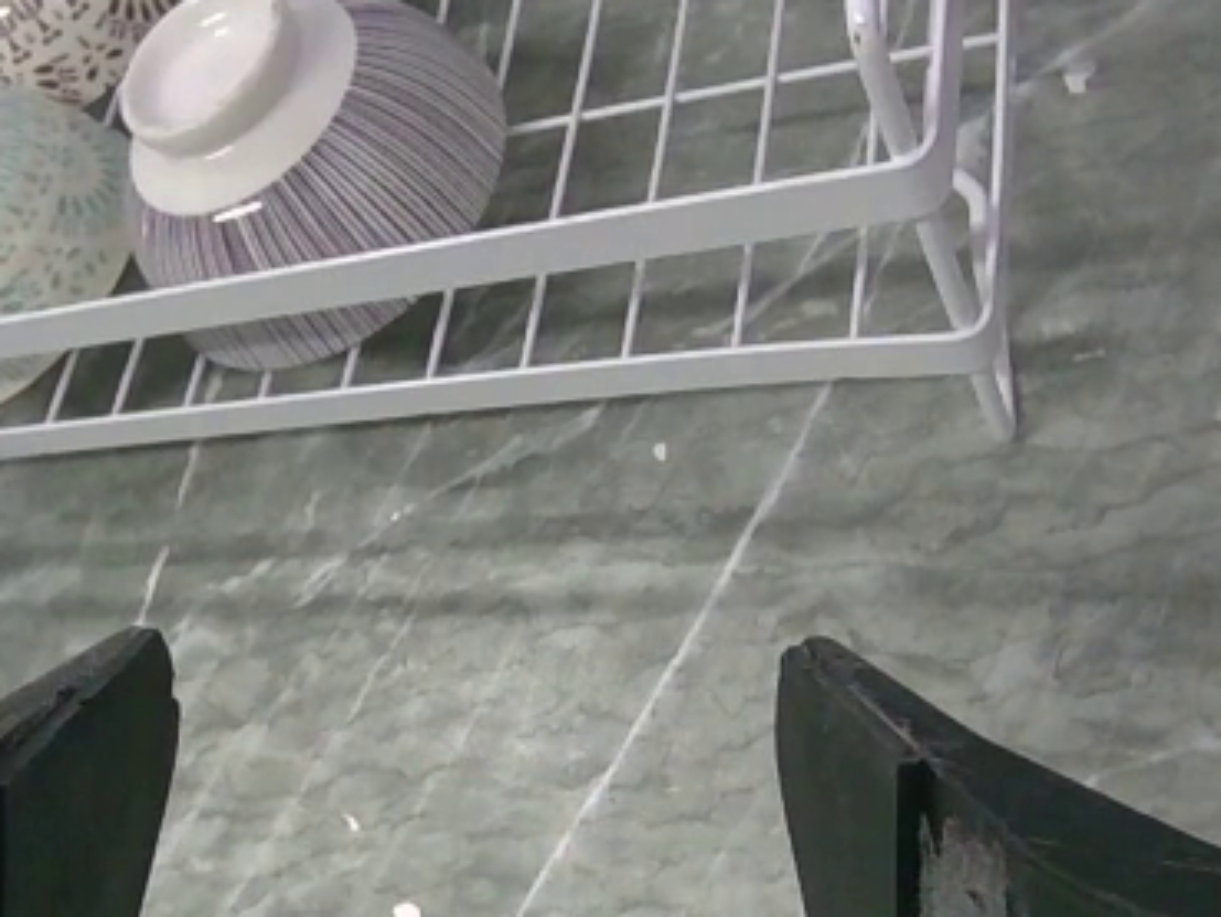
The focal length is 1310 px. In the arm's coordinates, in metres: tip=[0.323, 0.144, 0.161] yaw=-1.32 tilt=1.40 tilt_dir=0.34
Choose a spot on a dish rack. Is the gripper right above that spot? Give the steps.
Dish rack: pixel (746, 279)
Where the gripper would land: (850, 901)
Offset right in the image ≈ -0.008 m
Offset up in the image ≈ 0.161 m
Image right, in the arm's axes = (cos(yaw), sin(yaw)) = (cos(-1.32), sin(-1.32)) = (0.248, -0.969)
Image up, in the arm's axes = (-sin(yaw), cos(yaw)) = (0.969, 0.248)
Move = offset right × image right + offset up × image up = -0.008 × (0.248, -0.969) + 0.161 × (0.969, 0.248) = (0.154, 0.048) m
Goal = tip + move = (0.323, 0.144) + (0.154, 0.048) = (0.477, 0.192) m
Distance to move = √(0.154² + 0.048²) = 0.161 m
Lined up (within 0.02 m)? 0.161 ≥ 0.02, so no
